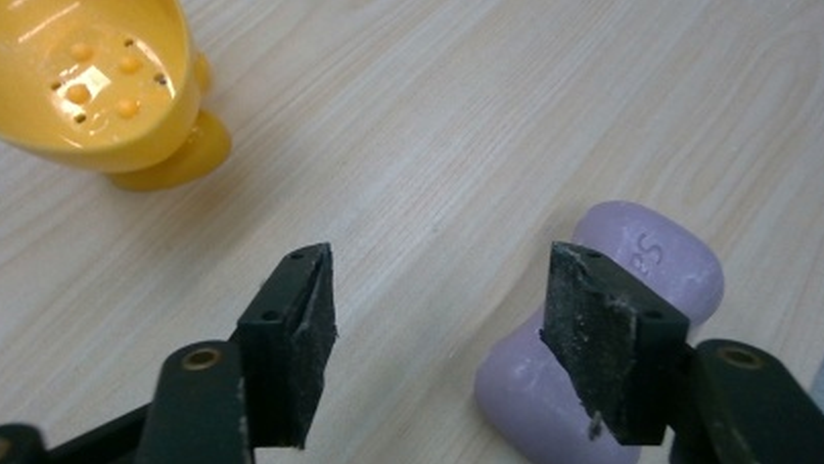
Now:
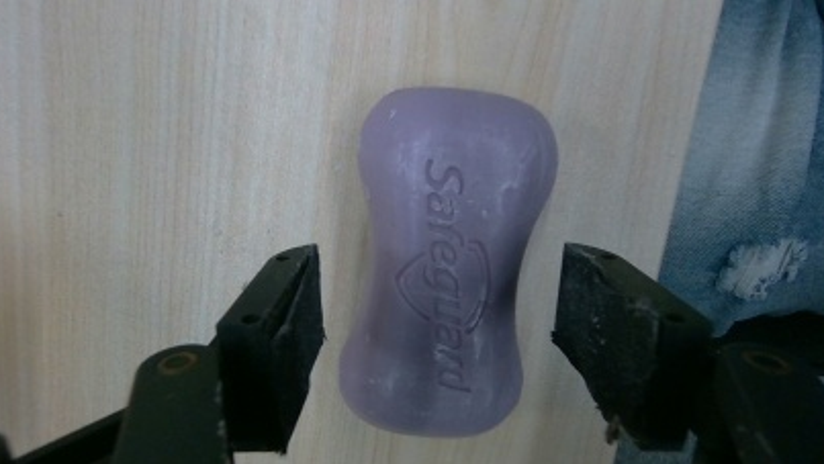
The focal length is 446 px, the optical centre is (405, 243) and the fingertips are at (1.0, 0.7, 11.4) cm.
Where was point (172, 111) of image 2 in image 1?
[456, 151]
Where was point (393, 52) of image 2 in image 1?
[612, 194]
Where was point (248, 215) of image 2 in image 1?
[463, 231]
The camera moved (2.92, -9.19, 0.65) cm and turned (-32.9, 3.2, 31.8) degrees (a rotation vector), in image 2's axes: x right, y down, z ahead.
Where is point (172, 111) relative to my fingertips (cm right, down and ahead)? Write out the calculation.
Same point in image 1: (456, 151)
Lens distortion: small
Corrected for the turn = (456, 151) rotated by (32.9, -3.2, -31.8) degrees = (279, -191)
Parallax in y = -191 - 111 = -302 px
Pixels from centre = -191 - 243 = -434 px
Depth = (focal length * move down - pixels from centre * move ahead) / parallax = (446 * (-9.19) - (-434) * 0.65) / (-302) = (-4098.74 - (-282.1)) / (-302) = -3816.64 / (-302) = 12.6 cm
Right of the camera = (x - centre x) * depth / focal length = (172 - 405) * 12.6 / 446 = -6.6 cm
Down from the camera = (y - centre y) * depth / focal length = (111 - 243) * 12.6 / 446 = -3.7 cm
From the fingertips = (right, down, depth) - fingertips = (-6.6, -3.7, 12.6) - (1.0, 0.7, 11.4) = (-7.6, -4.4, 1.2) cm
If I closed now, would that point be between the fingertips? no
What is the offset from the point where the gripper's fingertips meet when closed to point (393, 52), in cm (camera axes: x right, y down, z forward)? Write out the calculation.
Same point in image 1: (612, 194)
Lens distortion: small
Corrected for the turn = (612, 194) rotated by (32.9, -3.2, -31.8) degrees = (491, -250)
Parallax in y = -250 - 52 = -302 px
Pixels from centre = -250 - 243 = -493 px
Depth = (focal length * move down - pixels from centre * move ahead) / parallax = (446 * (-9.19) - (-493) * 0.65) / (-302) = (-4098.74 - (-320.45)) / (-302) = -3778.29 / (-302) = 12.5 cm
Right of the camera = (x - centre x) * depth / focal length = (393 - 405) * 12.5 / 446 = -0.3 cm
Down from the camera = (y - centre y) * depth / focal length = (52 - 243) * 12.5 / 446 = -5.4 cm
From the fingertips = (right, down, depth) - fingertips = (-0.3, -5.4, 12.5) - (1.0, 0.7, 11.4) = (-1.3, -6.1, 1.1) cm
If I closed now, would that point be between the fingertips? no
